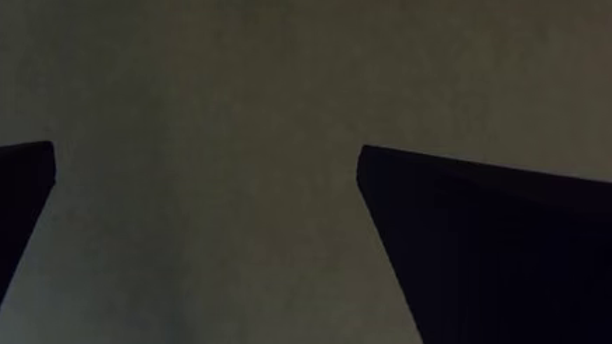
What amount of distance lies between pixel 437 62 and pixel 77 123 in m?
0.150

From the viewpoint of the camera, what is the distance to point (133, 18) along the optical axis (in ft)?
0.569

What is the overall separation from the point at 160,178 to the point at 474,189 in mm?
136

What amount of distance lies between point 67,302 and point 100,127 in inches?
3.03

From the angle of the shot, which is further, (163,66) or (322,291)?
(322,291)

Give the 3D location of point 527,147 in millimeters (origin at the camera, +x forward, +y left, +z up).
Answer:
(210, -104, 5)

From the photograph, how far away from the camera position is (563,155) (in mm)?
214

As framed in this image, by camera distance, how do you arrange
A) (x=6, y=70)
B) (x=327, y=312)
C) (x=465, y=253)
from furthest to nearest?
(x=327, y=312)
(x=6, y=70)
(x=465, y=253)

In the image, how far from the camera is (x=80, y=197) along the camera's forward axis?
177mm

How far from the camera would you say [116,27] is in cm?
17.2

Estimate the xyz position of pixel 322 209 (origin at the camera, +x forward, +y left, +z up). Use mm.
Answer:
(195, -7, -15)

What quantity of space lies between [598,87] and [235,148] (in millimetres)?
185

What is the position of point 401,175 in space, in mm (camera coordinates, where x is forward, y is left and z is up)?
(95, -19, -1)

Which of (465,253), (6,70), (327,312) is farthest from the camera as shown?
(327,312)

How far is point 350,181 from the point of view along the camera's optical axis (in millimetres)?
195

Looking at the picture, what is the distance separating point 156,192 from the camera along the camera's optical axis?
0.598 feet

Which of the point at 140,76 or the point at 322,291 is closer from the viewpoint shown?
the point at 140,76

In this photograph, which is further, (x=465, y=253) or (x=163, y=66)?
(x=163, y=66)

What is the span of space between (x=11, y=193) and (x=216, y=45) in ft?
0.383

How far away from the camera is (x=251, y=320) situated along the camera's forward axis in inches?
7.66

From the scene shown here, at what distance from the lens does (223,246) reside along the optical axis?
0.189 metres

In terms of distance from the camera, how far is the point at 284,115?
18.8 centimetres
